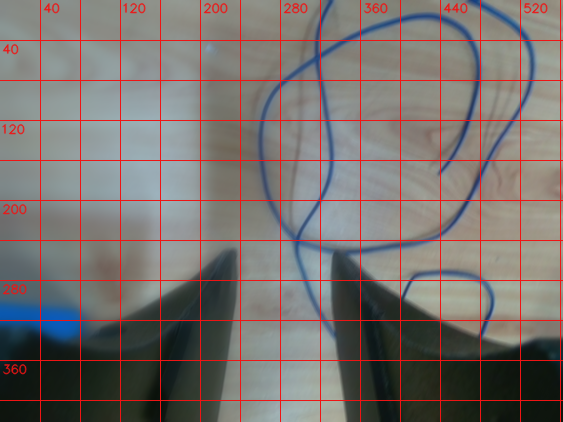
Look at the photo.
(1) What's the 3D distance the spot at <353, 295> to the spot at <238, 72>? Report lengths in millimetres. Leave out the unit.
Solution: 112
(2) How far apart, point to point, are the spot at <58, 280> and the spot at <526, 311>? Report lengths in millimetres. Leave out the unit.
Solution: 270
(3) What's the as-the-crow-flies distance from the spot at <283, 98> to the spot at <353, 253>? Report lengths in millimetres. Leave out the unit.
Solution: 88
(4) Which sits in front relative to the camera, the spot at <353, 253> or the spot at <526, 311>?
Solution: spot at <353, 253>
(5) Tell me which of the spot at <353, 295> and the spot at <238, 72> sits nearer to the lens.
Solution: spot at <353, 295>
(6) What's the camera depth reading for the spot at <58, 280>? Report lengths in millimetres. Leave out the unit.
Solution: 185
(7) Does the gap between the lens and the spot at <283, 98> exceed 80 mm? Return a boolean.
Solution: True
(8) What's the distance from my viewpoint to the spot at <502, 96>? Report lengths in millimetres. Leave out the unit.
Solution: 185
